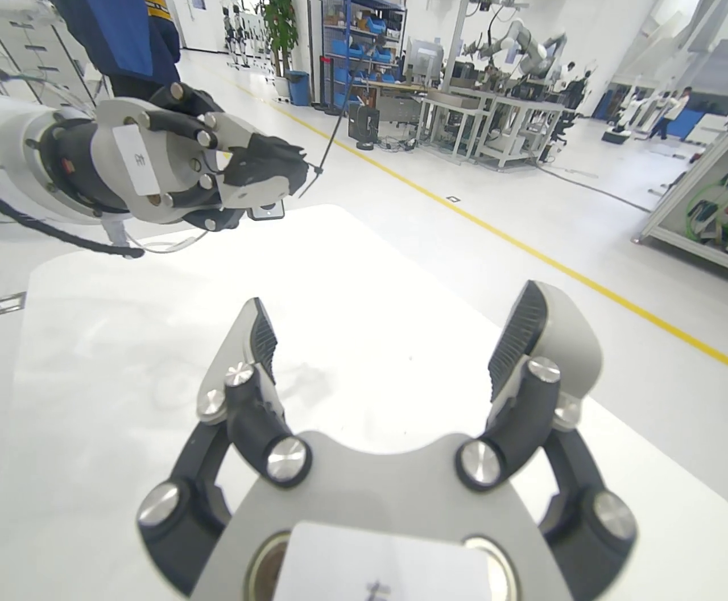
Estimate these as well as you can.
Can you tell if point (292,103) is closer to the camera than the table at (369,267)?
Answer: no
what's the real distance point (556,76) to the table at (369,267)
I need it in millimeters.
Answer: Straight line: 4327 millimeters.
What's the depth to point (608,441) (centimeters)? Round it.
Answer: Looks like 35 centimeters.
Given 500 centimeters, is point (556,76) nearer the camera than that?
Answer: yes
